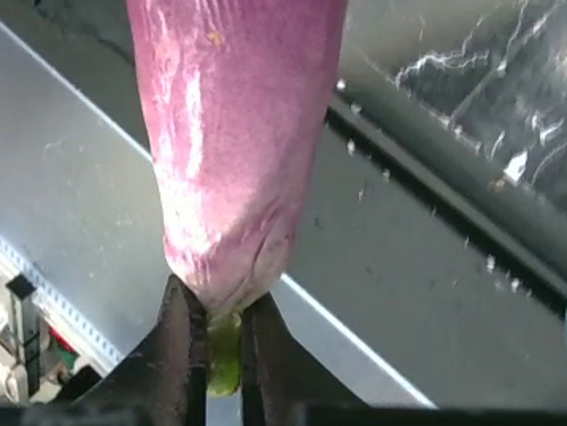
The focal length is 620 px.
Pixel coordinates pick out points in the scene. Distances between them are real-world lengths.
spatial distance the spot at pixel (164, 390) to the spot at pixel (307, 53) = 2.1 inches
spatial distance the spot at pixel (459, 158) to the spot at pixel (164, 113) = 8.0 inches
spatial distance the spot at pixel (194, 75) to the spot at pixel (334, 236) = 10.4 inches
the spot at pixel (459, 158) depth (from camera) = 11.1 inches
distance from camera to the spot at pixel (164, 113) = 4.1 inches
